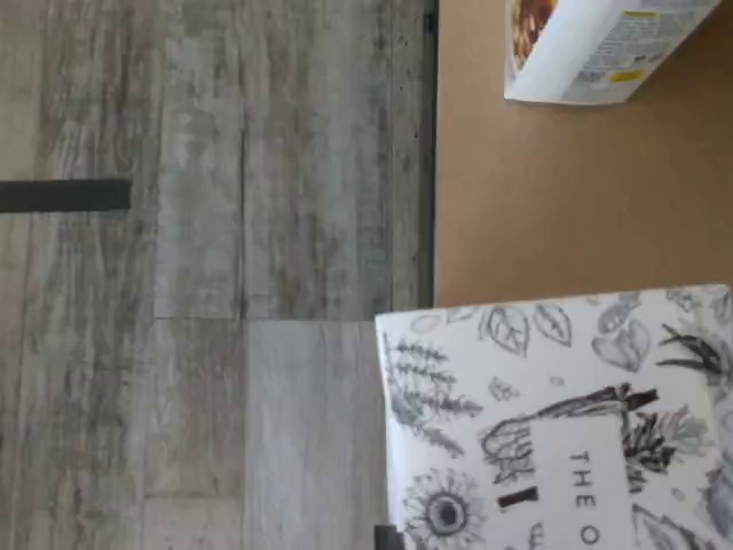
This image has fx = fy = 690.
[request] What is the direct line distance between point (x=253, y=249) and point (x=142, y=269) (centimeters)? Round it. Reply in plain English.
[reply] The 3D distance between point (x=253, y=249) and point (x=142, y=269) comes to 6 centimeters.
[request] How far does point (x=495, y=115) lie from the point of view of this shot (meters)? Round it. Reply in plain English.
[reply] In this image, the depth of point (x=495, y=115) is roughly 0.33 meters.
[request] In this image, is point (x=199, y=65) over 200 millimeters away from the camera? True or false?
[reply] true
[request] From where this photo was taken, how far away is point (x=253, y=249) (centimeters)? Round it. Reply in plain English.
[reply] The depth of point (x=253, y=249) is 40 centimeters.
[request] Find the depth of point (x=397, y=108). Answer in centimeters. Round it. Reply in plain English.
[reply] The z-distance from the camera to point (x=397, y=108) is 41 centimeters.
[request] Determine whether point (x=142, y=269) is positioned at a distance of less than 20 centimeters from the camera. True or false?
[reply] false
